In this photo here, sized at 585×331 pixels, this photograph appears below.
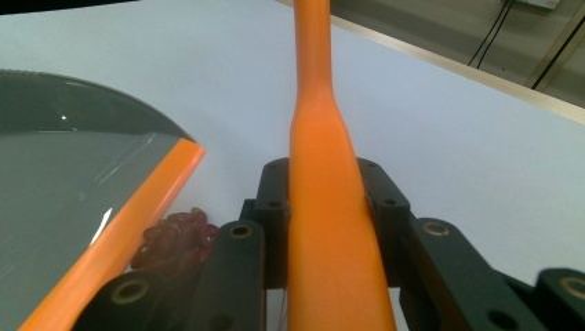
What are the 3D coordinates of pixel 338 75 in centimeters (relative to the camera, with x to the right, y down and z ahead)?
(4.6, -8.8, 29.5)

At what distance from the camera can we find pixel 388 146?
217 mm

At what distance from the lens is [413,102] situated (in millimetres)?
269

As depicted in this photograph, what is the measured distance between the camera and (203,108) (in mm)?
229

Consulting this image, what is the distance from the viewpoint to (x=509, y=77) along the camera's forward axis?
1.16 metres

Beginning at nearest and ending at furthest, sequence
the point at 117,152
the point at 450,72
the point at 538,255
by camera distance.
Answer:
the point at 538,255, the point at 117,152, the point at 450,72

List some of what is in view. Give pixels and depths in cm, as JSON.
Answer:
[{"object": "orange lip", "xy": [124, 233], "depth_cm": 13.5}]

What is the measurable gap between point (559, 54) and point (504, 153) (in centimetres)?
119.7

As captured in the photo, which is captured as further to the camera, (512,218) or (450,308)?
(512,218)

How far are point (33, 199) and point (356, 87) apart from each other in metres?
0.25

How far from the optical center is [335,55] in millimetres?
330

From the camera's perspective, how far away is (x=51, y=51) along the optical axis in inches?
10.70

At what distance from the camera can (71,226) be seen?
0.14 metres

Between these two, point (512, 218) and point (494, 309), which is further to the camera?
point (512, 218)

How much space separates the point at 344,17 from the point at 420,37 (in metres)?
0.38

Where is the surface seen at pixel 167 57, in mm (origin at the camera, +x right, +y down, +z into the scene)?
(-120, -104, 288)

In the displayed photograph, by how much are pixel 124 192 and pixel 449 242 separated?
0.16 meters

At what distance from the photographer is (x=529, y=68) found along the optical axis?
1.11m
